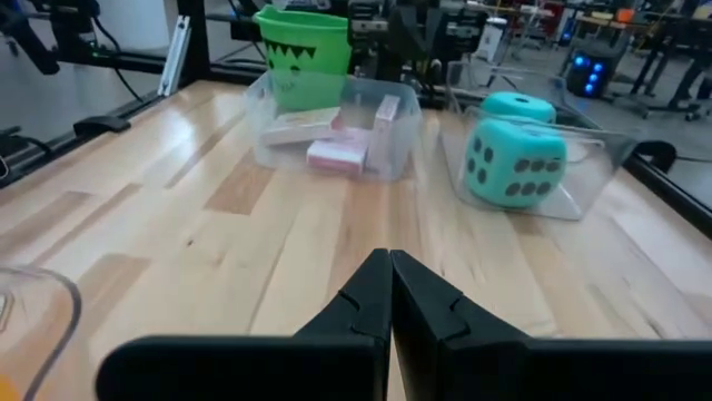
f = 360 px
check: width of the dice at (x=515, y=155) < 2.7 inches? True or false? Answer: False
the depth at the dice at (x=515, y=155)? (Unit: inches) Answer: Roughly 14.5 inches.
